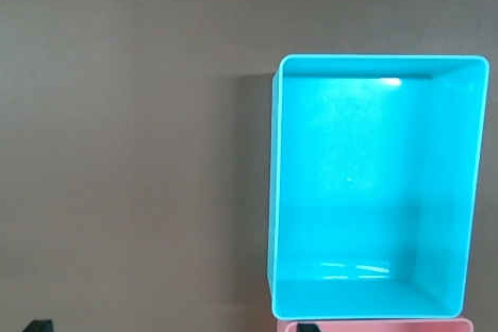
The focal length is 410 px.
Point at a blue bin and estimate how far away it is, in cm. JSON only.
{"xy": [377, 133], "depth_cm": 57.5}
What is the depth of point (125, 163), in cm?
57.8
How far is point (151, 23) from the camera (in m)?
0.551
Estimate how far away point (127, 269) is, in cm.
60.1
